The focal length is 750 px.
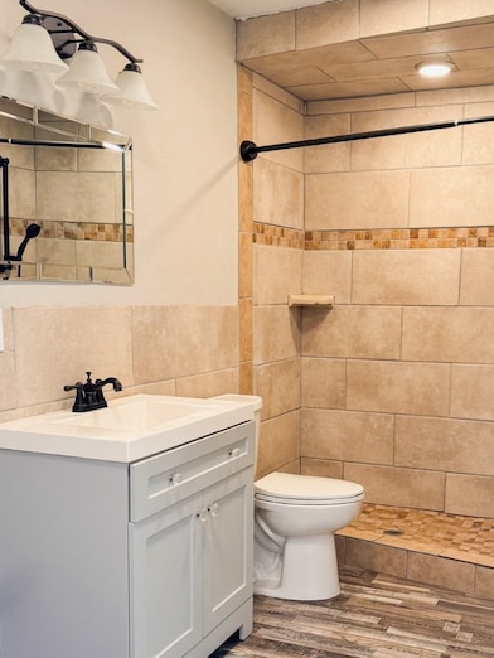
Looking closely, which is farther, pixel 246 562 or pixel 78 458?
pixel 246 562

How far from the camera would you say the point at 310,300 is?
419 centimetres

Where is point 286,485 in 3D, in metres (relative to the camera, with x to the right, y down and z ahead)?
(0.18, 0.70, 3.27)

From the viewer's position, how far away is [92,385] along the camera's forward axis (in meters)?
2.60

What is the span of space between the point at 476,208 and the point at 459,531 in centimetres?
169

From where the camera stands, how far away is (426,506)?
4060 millimetres

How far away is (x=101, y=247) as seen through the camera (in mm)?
2757

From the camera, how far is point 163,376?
3090mm

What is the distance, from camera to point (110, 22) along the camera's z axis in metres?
2.82

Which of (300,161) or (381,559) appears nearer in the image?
(381,559)

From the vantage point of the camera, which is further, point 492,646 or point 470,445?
point 470,445

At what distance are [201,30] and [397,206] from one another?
1427 millimetres

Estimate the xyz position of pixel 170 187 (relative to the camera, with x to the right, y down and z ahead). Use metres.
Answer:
(-0.31, -0.57, 3.16)

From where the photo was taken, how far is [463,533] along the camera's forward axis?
3641 mm

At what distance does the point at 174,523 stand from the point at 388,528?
175cm

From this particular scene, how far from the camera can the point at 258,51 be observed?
3526mm

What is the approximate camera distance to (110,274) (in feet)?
9.16

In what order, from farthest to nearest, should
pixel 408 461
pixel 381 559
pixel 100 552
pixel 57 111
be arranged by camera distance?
1. pixel 408 461
2. pixel 381 559
3. pixel 57 111
4. pixel 100 552

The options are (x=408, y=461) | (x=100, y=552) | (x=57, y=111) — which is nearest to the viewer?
(x=100, y=552)

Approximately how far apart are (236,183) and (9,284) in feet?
5.11

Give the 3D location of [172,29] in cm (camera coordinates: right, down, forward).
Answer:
(-29, -118, 315)

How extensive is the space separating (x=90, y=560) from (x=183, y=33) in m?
2.16

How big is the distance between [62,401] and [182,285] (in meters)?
0.86
